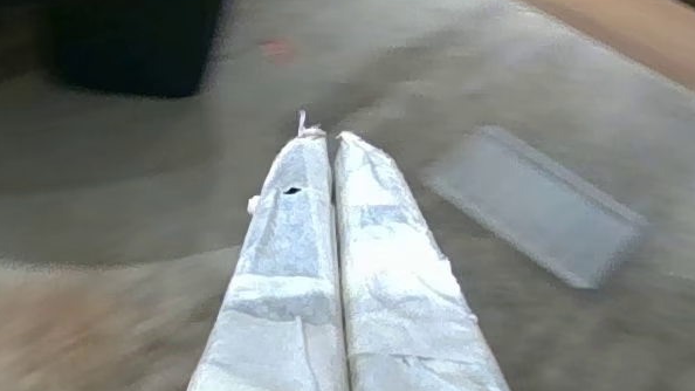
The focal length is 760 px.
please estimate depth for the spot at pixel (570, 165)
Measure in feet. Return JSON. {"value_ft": 4.0}
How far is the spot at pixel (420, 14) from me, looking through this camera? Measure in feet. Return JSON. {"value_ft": 4.7}
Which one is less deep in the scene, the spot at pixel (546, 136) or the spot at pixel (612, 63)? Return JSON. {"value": "spot at pixel (546, 136)"}
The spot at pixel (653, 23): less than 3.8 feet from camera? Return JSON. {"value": false}
